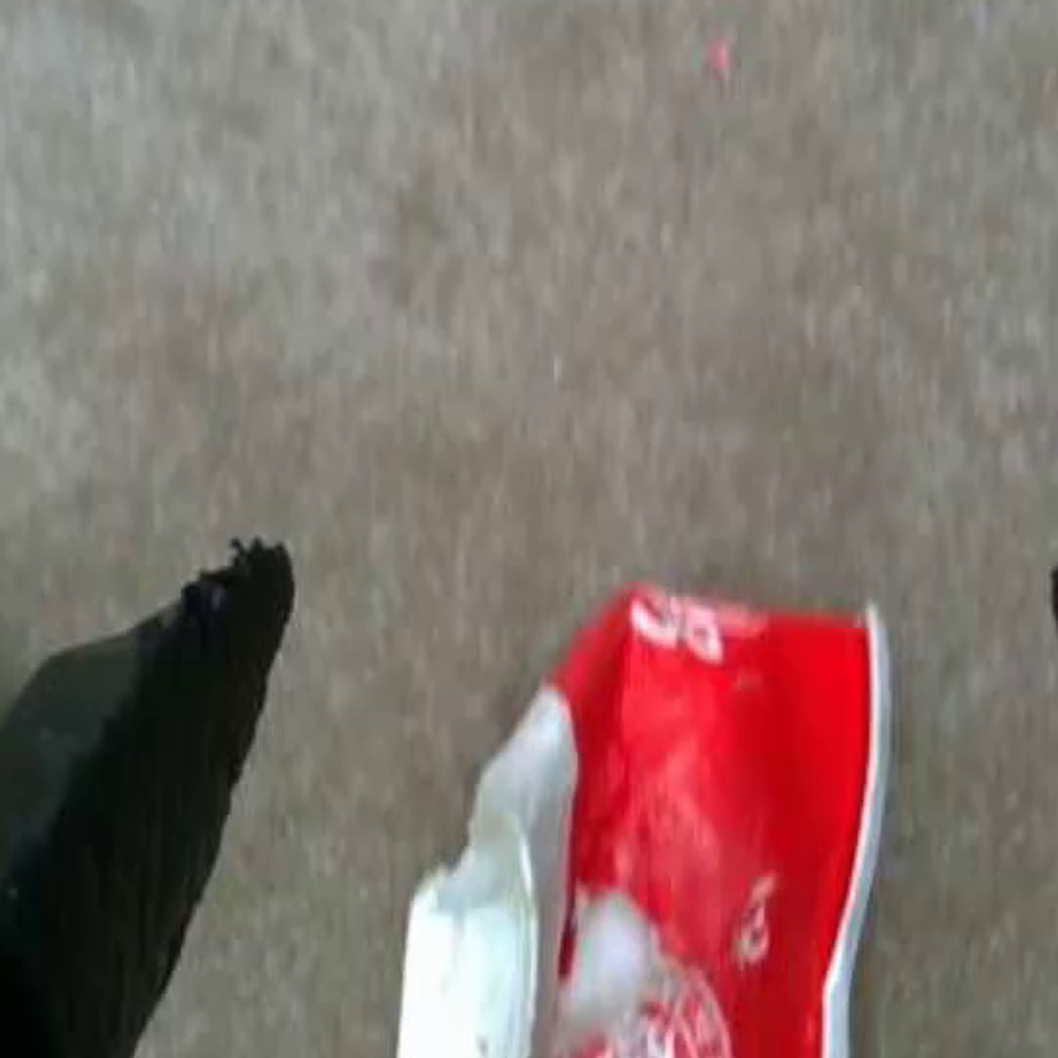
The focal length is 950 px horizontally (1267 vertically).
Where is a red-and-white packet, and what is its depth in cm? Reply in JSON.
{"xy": [689, 788], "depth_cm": 19.2}
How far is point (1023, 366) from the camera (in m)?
0.239
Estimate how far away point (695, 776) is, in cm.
19.3
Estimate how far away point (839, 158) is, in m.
0.254
